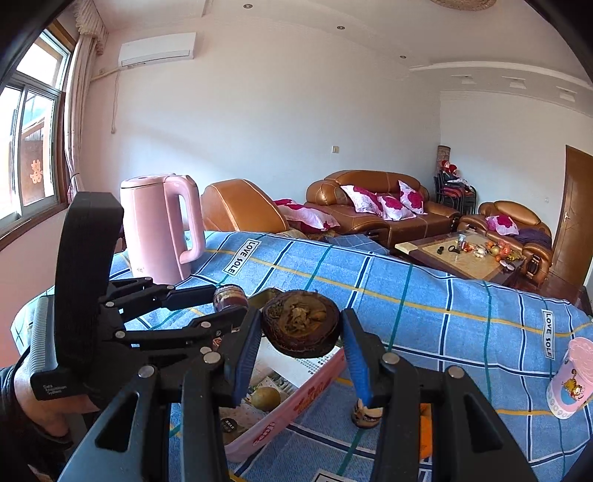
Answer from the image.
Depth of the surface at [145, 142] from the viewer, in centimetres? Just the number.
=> 162.5
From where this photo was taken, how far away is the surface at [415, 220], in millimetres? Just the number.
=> 2341
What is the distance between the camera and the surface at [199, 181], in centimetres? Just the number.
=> 204.8
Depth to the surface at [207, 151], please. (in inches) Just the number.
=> 77.2
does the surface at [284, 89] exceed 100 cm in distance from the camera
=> Yes
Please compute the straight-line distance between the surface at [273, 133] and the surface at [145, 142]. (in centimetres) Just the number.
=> 135.2
